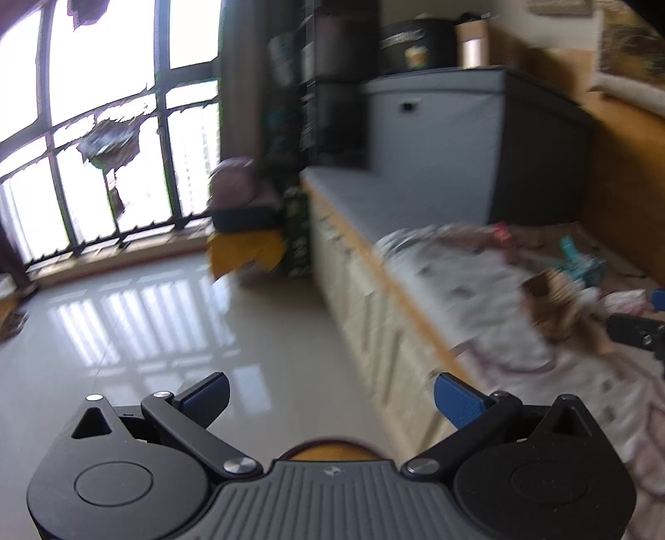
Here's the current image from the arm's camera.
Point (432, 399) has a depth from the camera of 491 millimetres.
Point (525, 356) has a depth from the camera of 304 millimetres.
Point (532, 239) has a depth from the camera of 564 millimetres.
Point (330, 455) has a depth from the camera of 545 millimetres.
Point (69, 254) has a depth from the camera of 1588 millimetres.
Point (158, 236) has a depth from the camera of 1745 millimetres.
